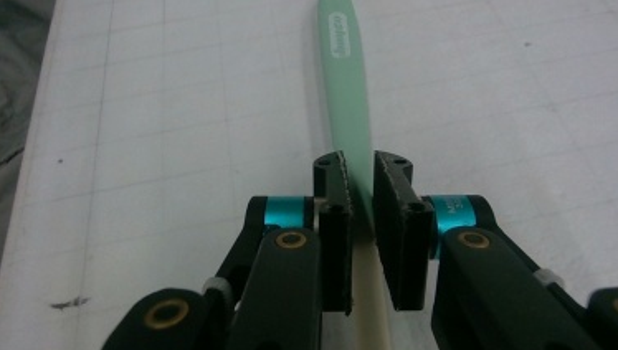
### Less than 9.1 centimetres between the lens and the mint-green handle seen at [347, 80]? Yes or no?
No

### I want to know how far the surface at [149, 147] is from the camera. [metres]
0.130 metres

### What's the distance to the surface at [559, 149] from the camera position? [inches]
4.7 inches

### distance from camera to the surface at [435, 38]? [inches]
5.7 inches

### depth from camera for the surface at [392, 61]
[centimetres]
14.1 centimetres

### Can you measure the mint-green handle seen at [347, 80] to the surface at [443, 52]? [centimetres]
4.4 centimetres

